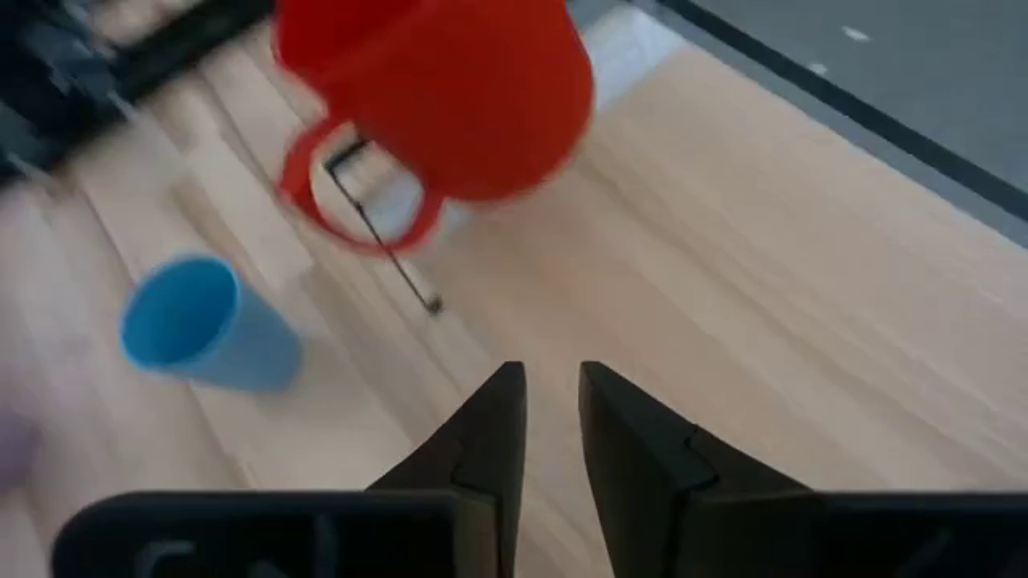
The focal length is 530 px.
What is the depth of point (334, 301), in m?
0.425
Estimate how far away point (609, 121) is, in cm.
28.1
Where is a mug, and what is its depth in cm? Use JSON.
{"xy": [455, 77], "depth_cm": 15.3}
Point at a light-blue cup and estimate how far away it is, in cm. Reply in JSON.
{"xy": [180, 302], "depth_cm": 35.2}
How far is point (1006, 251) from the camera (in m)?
0.220
